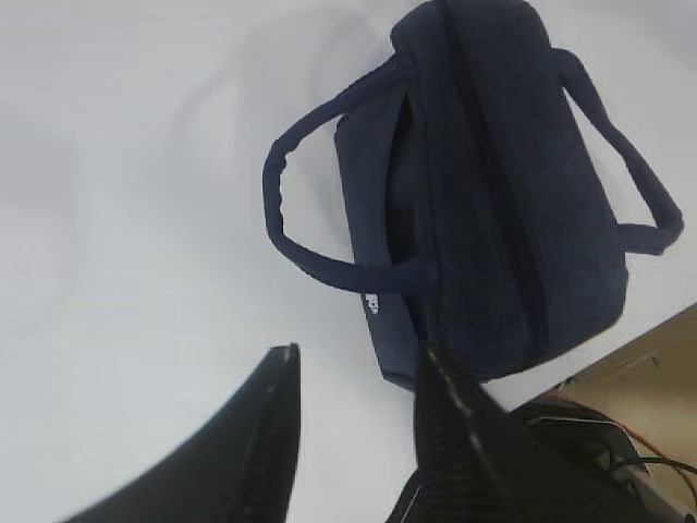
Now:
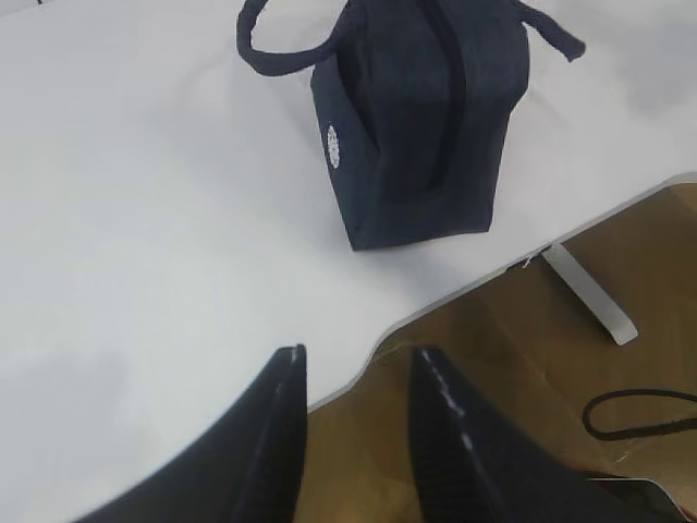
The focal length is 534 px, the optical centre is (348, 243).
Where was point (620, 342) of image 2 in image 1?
hidden
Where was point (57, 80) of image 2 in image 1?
[19, 117]
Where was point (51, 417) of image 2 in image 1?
out of view
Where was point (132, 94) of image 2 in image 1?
[115, 143]
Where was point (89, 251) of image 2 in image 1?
[95, 369]
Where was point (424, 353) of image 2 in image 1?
on the gripper
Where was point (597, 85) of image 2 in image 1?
[660, 152]
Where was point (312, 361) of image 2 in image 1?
[339, 506]
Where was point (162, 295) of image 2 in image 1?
[180, 427]
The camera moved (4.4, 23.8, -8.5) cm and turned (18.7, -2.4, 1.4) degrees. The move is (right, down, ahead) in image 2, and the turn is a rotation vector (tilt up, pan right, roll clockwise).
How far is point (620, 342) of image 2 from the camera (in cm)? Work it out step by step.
Match in image 1: hidden, so can't triangulate
Depth ≈ 114.4 cm
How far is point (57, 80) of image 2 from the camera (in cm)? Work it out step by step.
Match in image 1: (19, 117)
Lens distortion: small
Corrected for the turn = (19, 117) rotated by (-18.7, 2.4, -1.4) degrees = (54, 302)
Shift in y = 302 − 80 = 222 px
Pixels from centre = 302 − 243 = 59 px
Depth = (focal length × move down − pixels from centre × move ahead) ÷ shift = (534 × 23.8 − 59 × (-8.5)) ÷ 222 = (12709.2 − (-501.5)) ÷ 222 = 13210.7 ÷ 222 = 59.5 cm
